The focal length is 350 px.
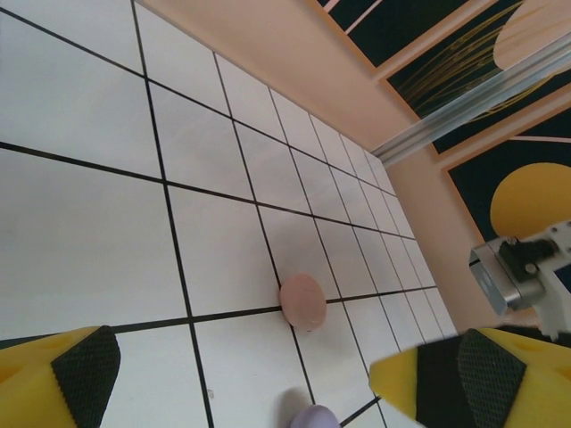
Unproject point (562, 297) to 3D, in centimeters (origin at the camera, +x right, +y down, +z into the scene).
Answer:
(14.6, 4.3, 18.3)

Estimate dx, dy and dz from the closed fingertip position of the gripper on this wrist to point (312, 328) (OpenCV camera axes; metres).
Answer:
(0.022, 0.059, 0.197)

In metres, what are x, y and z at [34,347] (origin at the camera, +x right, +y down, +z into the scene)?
(-0.057, 0.030, 0.080)

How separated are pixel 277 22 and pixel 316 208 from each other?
237 millimetres

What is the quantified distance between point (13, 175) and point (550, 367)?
8.84 inches

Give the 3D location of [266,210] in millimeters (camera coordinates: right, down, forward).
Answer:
(-17, -5, 342)

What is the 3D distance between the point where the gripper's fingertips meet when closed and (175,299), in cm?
14.3

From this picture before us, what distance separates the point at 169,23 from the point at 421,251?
0.646 meters

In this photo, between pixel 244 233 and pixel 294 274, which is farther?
pixel 294 274

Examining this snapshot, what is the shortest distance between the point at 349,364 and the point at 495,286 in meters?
0.175

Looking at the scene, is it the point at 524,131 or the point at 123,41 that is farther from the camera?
the point at 524,131

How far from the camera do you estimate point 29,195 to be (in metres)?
0.179

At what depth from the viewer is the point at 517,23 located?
0.576 meters

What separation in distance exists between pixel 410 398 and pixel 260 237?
0.179 meters

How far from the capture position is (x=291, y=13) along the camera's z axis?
0.434 metres

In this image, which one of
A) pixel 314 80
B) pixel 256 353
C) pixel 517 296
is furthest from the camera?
pixel 314 80

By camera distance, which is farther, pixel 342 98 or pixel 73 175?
pixel 342 98

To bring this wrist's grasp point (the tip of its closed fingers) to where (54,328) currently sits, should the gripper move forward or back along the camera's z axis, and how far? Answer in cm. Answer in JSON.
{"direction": "forward", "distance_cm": 6.7}

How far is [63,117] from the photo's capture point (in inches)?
8.44

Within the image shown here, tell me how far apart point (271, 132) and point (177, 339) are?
0.936ft

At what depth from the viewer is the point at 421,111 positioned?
741mm

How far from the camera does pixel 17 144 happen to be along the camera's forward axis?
0.608 feet

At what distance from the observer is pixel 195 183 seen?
281 mm

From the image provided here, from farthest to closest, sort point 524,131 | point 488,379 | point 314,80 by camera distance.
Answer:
1. point 524,131
2. point 314,80
3. point 488,379

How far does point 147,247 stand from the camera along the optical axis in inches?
8.65

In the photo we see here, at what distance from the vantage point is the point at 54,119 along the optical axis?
0.209 meters

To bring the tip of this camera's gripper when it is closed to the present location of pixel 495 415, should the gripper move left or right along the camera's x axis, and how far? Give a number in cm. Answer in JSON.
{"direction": "right", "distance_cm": 4.7}
